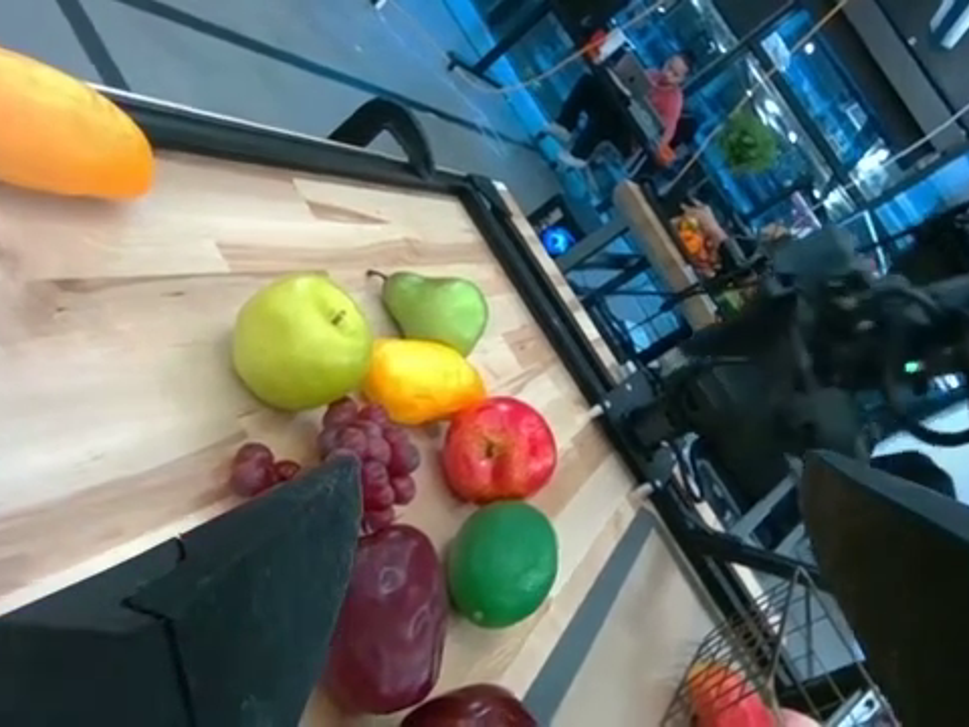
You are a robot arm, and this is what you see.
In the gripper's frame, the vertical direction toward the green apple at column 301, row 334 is down.
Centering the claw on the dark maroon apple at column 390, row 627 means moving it 6.9 cm left and 15.4 cm down.
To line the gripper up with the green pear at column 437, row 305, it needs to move 7.7 cm left.
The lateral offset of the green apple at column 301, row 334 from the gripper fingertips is 13.0 cm left.
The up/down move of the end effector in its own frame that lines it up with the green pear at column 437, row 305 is 7.2 cm down.
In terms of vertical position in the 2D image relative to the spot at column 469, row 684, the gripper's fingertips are further up.
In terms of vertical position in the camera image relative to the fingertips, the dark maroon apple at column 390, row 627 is further down.
